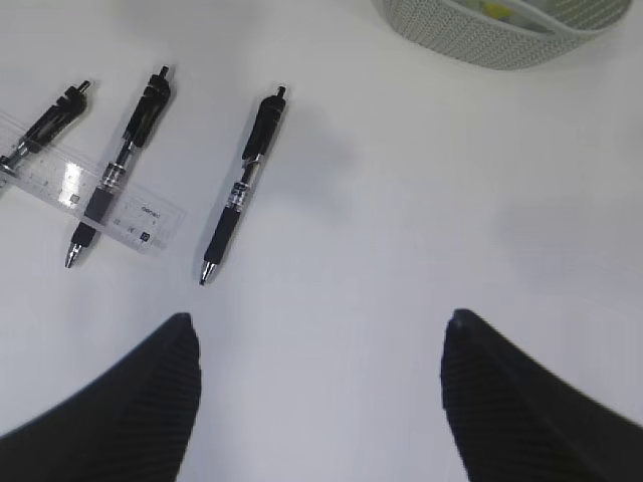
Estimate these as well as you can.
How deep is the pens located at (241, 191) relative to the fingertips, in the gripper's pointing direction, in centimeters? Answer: ~21.2 cm
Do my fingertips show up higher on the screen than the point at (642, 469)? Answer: Yes
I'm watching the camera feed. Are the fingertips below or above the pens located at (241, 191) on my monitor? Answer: Below
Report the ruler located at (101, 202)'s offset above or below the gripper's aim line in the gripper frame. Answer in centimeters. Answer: Down by 4.8 cm
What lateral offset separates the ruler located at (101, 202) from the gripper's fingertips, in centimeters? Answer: Left by 13.7 cm
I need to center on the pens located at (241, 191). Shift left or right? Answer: Left
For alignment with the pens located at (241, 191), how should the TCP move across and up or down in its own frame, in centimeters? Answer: Left by 4.8 cm, down by 4.5 cm
